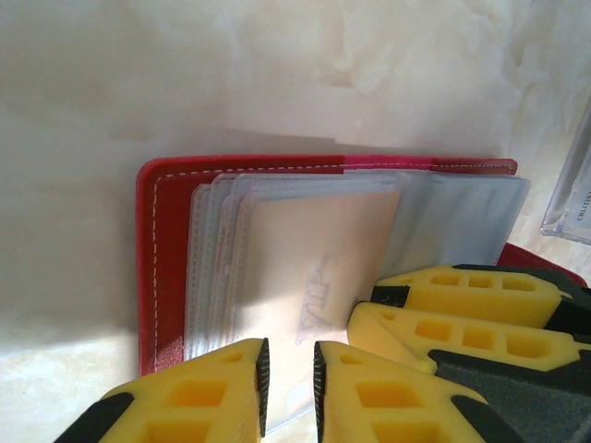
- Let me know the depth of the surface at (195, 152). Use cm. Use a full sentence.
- In camera coordinates, the surface at (195, 152) has a depth of 8.7 centimeters.
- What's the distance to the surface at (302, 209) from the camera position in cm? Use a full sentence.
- The scene depth at the surface at (302, 209) is 9.6 centimeters.
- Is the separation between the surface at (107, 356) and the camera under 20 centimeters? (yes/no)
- yes
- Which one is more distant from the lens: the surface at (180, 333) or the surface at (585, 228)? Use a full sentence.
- Of the surface at (180, 333) and the surface at (585, 228), the more remote from the camera is the surface at (585, 228).
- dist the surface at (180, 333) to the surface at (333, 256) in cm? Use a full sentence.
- The surface at (333, 256) lies at a distance from the surface at (180, 333) of about 4.9 centimeters.
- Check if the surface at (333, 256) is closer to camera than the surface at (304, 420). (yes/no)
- yes
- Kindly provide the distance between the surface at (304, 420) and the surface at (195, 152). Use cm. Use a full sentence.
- The distance of the surface at (304, 420) from the surface at (195, 152) is about 13.0 centimeters.
